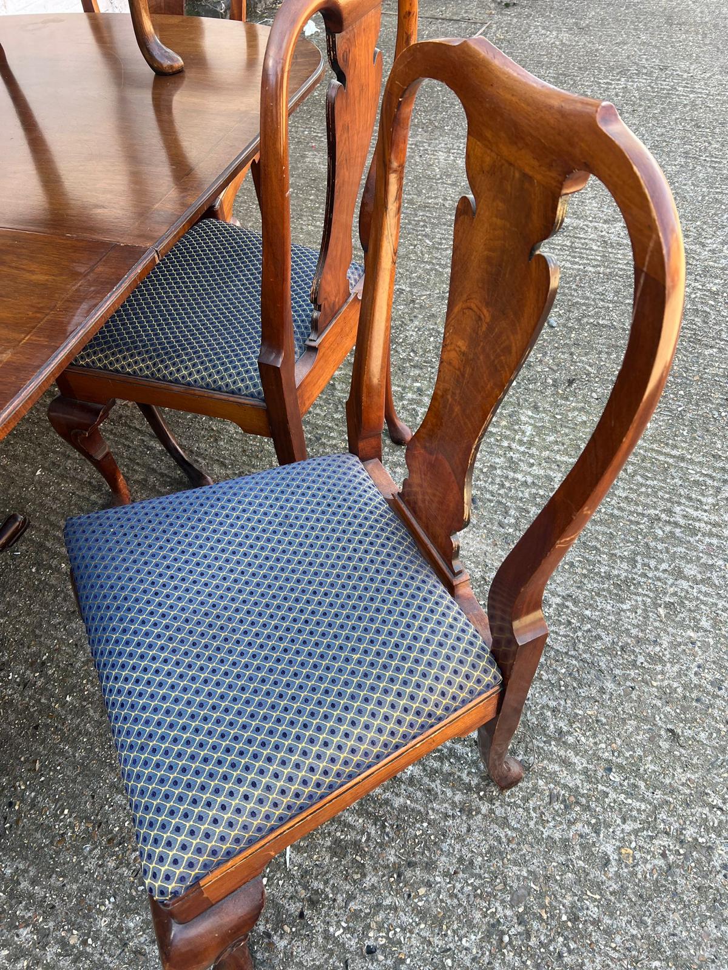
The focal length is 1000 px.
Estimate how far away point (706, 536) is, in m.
2.067
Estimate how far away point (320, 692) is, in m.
1.275
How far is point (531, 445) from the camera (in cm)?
228.0
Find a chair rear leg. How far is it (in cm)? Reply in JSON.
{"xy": [509, 718], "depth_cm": 144.4}
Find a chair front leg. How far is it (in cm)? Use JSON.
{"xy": [90, 439], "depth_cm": 187.1}
